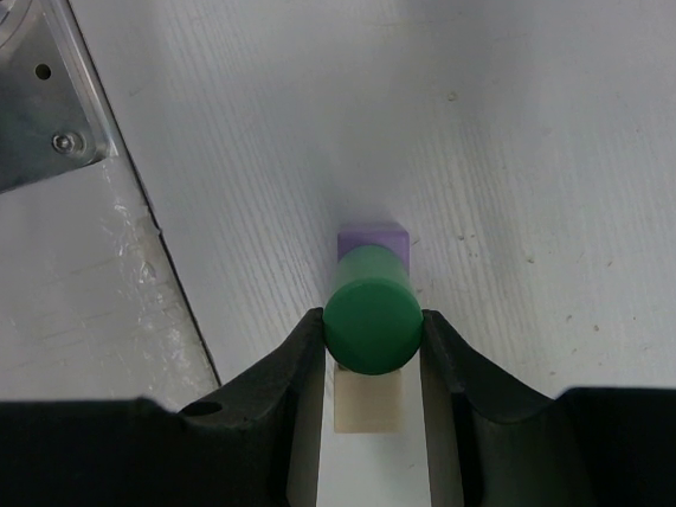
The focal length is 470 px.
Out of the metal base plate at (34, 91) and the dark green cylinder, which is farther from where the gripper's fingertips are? the metal base plate
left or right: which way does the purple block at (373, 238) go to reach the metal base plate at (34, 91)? left
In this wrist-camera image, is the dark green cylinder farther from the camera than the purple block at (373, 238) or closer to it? closer
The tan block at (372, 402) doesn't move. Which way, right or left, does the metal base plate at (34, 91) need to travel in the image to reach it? right
